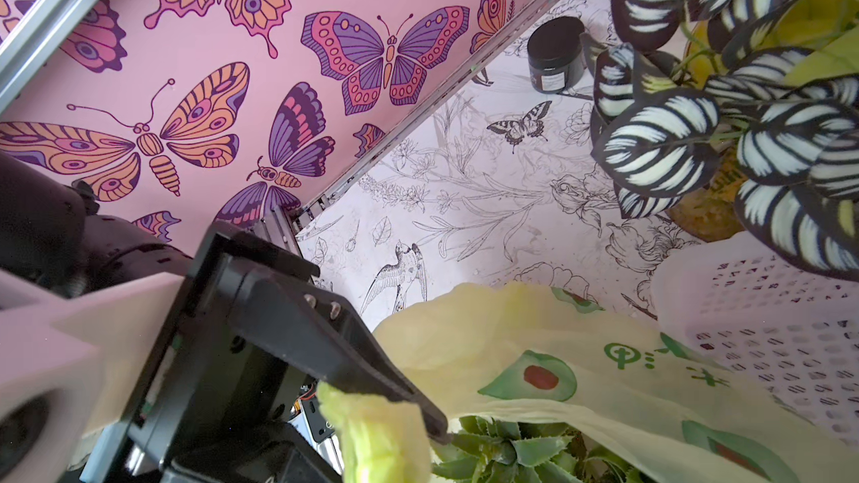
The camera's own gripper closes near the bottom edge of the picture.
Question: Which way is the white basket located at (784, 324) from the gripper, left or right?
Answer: Aligning the TCP with the white basket requires a shift to the right.

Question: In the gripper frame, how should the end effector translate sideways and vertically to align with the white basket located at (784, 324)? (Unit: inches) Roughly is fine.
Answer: Aligning the claw with the white basket located at (784, 324) in the gripper's frame takes 14 inches to the right and 4 inches down.

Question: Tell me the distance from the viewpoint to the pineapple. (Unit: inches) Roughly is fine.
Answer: The z-distance from the camera to the pineapple is 8 inches.

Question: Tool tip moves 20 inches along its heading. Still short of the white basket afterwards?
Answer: Nope

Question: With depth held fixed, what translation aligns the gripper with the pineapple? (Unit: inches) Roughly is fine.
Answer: The alignment correction needed for the pineapple in the gripper frame is 3 inches to the right and 4 inches down.

